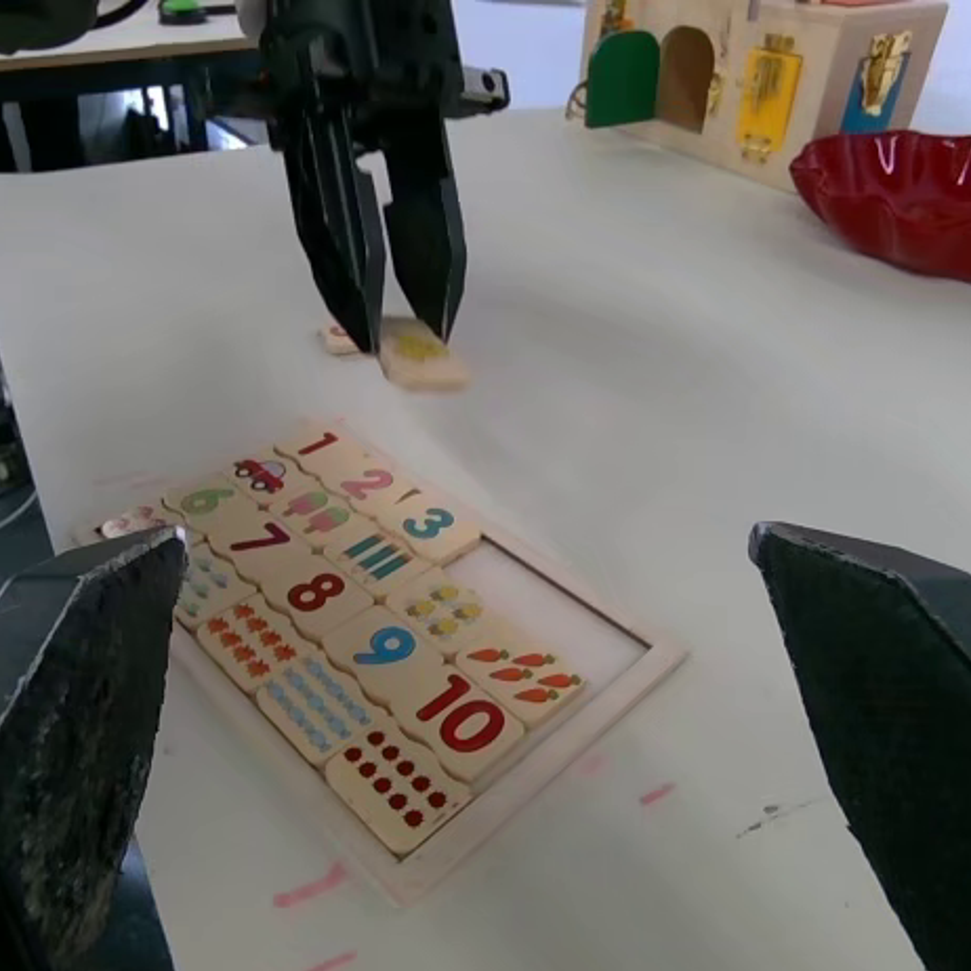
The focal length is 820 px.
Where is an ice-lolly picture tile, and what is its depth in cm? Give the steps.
Location: (310, 698)
Edge pixels: (284, 735), (347, 677)
Span in pixels = sqrt((347 - 284)**2 + (735 - 677)**2) = 86 px
Physical span ~ 2.7 cm
Depth = focal length * physical span / span in pixels = 820 * 2.7 / 86 = 25.7 cm
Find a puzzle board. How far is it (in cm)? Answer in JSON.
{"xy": [412, 667], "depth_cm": 26.6}
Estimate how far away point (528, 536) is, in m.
0.320
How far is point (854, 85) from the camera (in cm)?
60.2
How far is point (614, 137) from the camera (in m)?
0.780
